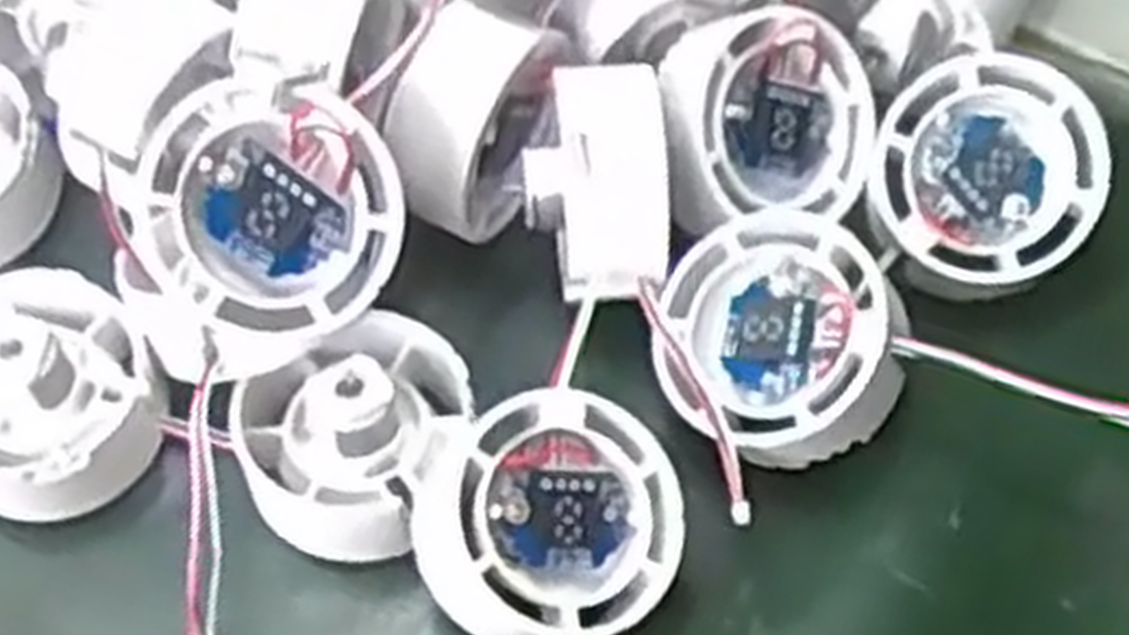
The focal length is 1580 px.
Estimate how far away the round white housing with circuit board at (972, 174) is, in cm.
38.5
